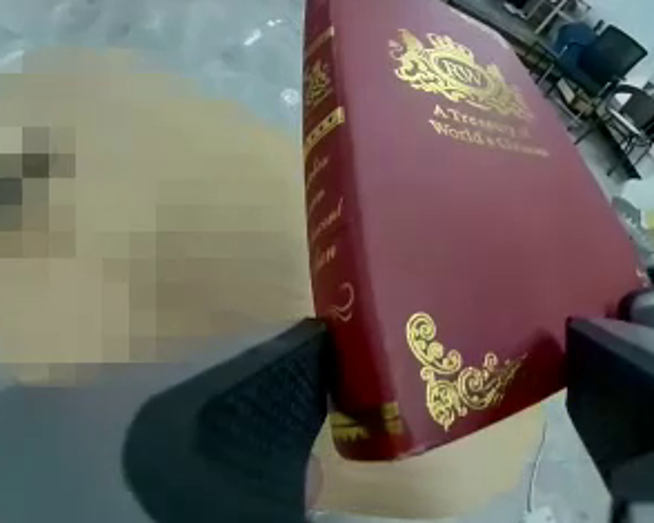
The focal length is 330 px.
<question>I'd like the distance from the camera to the book @ (443, 192). No need to be exact. Answer in a sentence.</question>
<answer>Relative to the camera, the book @ (443, 192) sits at a depth of 10 centimeters.</answer>
<question>closer one? pixel (397, 408) / pixel (570, 54)
Answer in a sentence.</question>
<answer>Of the two, pixel (397, 408) and pixel (570, 54), the one nearest the camera is pixel (397, 408).</answer>
<question>Compute the depth of pixel (265, 63) in camera coordinates. No need to be exact. Answer in a sentence.</question>
<answer>The estimated depth of pixel (265, 63) from the camera is 142 centimeters.</answer>
<question>What's the camera's distance to pixel (279, 32)? No need to be exact. Answer in a sentence.</question>
<answer>Pixel (279, 32) has a depth from the camera of 161 centimeters.</answer>
<question>Which is the more faraway one, pixel (497, 234) or pixel (432, 10)? Answer in a sentence.</question>
<answer>Between pixel (497, 234) and pixel (432, 10), the object deeper in the scene is pixel (432, 10).</answer>
